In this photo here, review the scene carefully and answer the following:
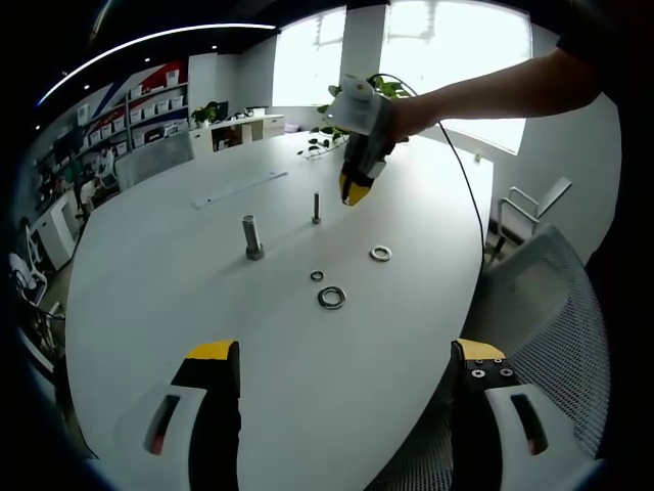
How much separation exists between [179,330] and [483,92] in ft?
1.677

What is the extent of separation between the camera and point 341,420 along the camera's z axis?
0.152m

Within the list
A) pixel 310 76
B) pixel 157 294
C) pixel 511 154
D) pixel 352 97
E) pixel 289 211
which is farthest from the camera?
pixel 310 76

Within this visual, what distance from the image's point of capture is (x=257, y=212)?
16.79 inches

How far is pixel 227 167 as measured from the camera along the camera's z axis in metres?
0.678

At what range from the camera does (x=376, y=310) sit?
0.256m

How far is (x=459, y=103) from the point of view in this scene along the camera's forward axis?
0.214 m

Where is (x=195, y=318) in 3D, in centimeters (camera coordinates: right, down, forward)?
(-17.9, 8.5, 21.9)

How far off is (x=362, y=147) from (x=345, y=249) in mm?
164

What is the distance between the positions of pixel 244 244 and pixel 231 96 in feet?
15.857

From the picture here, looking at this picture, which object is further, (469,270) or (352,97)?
(469,270)

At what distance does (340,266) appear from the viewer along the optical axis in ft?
1.030

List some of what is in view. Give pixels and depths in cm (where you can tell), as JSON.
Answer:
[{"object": "small bolt", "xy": [316, 207], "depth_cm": 38.3}, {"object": "large bolt", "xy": [251, 236], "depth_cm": 29.4}, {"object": "mesh chair", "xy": [542, 297]}]

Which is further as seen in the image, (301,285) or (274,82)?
(274,82)

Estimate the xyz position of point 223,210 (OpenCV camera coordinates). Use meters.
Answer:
(-0.257, -0.090, 0.430)

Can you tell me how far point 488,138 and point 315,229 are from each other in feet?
7.753

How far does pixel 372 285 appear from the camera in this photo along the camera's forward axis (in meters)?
0.289

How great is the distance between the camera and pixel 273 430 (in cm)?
13.8
